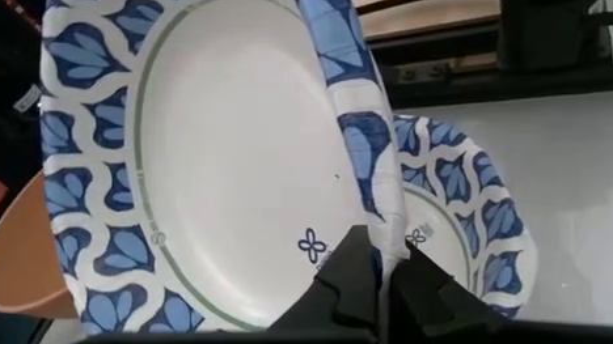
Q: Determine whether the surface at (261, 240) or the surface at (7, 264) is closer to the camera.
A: The surface at (261, 240).
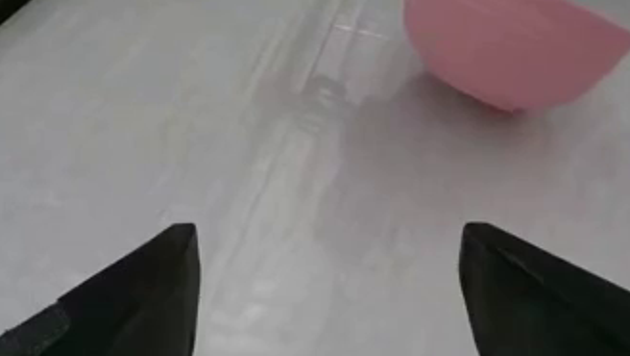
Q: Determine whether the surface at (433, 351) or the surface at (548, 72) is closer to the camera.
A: The surface at (433, 351).
